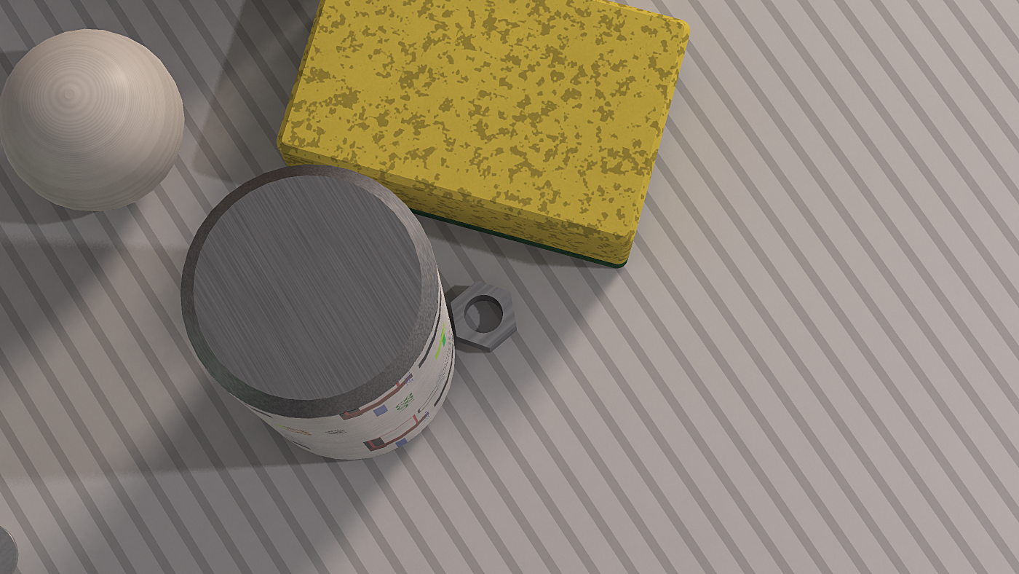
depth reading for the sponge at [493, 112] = 0.54m.
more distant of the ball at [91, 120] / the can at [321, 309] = The ball.
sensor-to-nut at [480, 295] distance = 0.56m.
